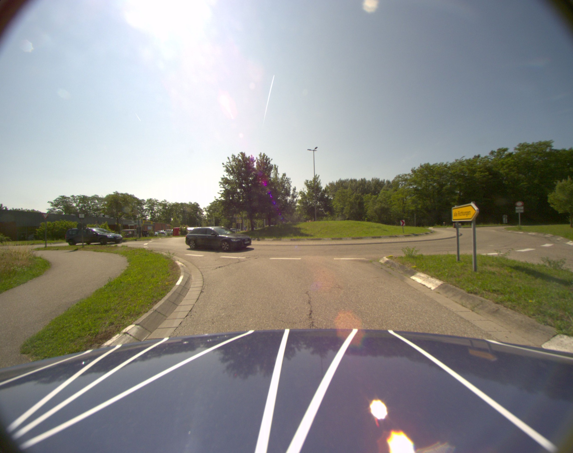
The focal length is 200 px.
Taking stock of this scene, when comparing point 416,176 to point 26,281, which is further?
point 416,176

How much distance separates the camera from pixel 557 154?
44.8m

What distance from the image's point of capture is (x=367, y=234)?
59.5 ft

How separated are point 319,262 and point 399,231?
15521 mm

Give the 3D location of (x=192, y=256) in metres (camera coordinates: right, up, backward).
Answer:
(-5.45, -1.55, -11.50)

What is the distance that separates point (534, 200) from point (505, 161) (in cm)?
927

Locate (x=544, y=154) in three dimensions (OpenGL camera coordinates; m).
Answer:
(54.03, 15.51, -42.39)

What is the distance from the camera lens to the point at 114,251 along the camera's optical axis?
1341 centimetres

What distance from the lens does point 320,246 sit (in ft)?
44.8

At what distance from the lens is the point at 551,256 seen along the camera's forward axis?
8708 mm

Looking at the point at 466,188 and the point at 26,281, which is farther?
the point at 466,188

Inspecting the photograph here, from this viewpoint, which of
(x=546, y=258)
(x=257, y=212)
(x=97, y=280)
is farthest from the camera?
(x=257, y=212)

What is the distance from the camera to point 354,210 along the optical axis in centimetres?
4808

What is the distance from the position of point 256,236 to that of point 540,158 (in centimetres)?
6674

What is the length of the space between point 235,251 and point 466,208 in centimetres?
4966

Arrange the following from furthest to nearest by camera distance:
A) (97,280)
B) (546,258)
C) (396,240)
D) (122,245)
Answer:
(122,245), (396,240), (546,258), (97,280)

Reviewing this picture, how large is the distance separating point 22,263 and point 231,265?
324 inches

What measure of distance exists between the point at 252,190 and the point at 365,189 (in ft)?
210

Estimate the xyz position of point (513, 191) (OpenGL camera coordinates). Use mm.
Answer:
(49632, 8075, -44178)

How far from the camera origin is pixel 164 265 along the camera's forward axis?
7896mm

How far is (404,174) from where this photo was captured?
1826 inches

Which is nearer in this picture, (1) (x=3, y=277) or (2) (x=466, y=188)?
(1) (x=3, y=277)

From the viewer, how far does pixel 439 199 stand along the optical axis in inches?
1660
